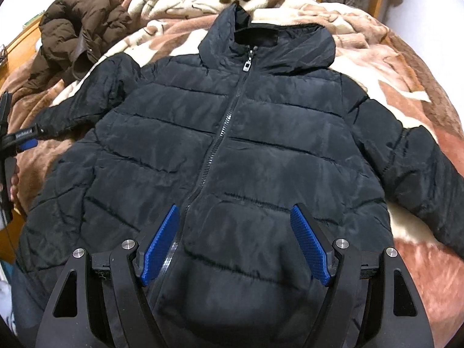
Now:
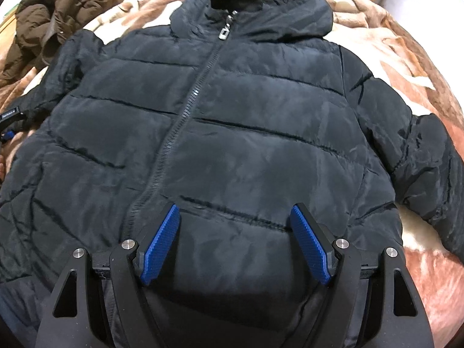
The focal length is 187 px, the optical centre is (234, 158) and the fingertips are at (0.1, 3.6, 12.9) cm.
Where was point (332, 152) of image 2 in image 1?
[331, 161]
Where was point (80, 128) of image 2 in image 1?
[131, 140]
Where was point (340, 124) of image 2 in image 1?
[338, 140]
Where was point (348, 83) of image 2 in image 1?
[346, 107]
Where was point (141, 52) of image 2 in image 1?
[178, 79]
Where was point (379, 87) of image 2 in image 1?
[373, 108]
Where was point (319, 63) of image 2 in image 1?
[323, 91]
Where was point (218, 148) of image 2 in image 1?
[250, 158]
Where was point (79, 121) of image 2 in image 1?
[129, 134]
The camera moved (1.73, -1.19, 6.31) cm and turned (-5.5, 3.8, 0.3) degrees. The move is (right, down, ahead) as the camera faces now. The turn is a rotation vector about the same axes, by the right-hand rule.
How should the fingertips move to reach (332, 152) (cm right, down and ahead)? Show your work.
Match in image 1: (331, 161)
Lens distortion: too large to triangulate
Estimated depth ≈ 15.6 cm
Right of the camera ≈ 9.1 cm
Down from the camera ≈ -0.5 cm
Offset = (right, down, depth) - fingertips = (9.1, -0.5, 15.6) - (0.1, 3.6, 12.9) = (9.0, -4.1, 2.7) cm
Between the fingers? no
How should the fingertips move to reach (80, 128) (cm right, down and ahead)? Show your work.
Match in image 1: (131, 140)
Lens distortion: too large to triangulate
Estimated depth ≈ 16.3 cm
Right of the camera ≈ -18.1 cm
Down from the camera ≈ -3.5 cm
Offset = (right, down, depth) - fingertips = (-18.1, -3.5, 16.3) - (0.1, 3.6, 12.9) = (-18.2, -7.1, 3.4) cm
Between the fingers? no
